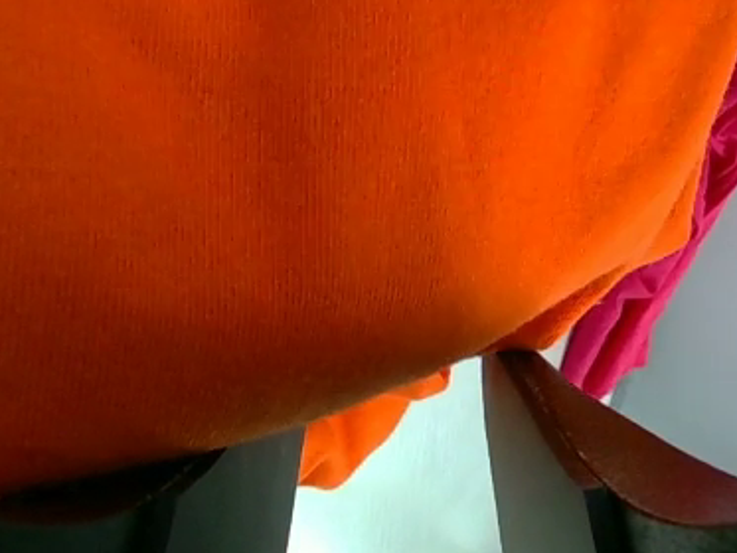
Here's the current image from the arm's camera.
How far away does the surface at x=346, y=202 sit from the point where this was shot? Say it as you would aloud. Eight centimetres
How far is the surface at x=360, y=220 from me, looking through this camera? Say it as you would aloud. Eight centimetres
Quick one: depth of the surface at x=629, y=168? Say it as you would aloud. Ten centimetres
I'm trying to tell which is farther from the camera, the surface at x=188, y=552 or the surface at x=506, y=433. The surface at x=506, y=433
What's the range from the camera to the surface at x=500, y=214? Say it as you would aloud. Nine centimetres
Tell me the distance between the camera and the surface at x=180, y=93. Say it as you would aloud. Eight centimetres
